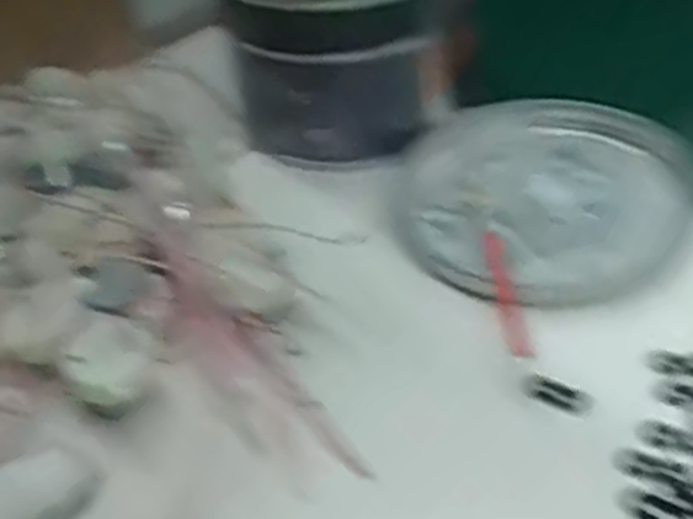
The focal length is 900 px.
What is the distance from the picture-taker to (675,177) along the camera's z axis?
0.40m

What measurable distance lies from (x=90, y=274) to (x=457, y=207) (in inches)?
6.50

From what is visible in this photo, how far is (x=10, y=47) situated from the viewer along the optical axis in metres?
0.56

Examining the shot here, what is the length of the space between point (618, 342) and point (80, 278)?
21.1cm

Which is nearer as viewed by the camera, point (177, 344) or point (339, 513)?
point (339, 513)

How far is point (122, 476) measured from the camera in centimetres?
31.4

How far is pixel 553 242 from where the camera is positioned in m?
0.39

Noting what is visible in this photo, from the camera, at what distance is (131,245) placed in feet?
1.23

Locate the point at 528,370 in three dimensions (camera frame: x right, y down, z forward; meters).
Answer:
(0.066, 0.040, 0.329)

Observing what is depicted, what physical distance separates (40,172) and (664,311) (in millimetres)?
278

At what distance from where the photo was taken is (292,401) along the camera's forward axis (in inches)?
12.72

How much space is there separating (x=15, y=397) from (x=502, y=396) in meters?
0.17

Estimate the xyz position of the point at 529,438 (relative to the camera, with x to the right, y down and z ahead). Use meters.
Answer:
(0.063, 0.062, 0.314)

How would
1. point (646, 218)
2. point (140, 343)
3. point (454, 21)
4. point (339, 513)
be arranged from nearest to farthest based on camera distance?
point (339, 513) < point (140, 343) < point (646, 218) < point (454, 21)

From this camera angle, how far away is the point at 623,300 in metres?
0.36

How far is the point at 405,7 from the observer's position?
0.41m

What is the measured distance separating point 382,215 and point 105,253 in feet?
0.41

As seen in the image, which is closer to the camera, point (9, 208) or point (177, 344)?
point (177, 344)

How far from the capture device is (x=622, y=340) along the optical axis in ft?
1.12

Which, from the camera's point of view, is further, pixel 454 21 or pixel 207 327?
pixel 454 21

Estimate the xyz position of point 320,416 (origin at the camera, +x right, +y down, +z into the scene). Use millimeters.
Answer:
(-9, 56, 321)

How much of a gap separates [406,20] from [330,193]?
0.285 feet

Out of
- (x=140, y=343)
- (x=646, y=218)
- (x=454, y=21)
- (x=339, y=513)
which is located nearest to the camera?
(x=339, y=513)
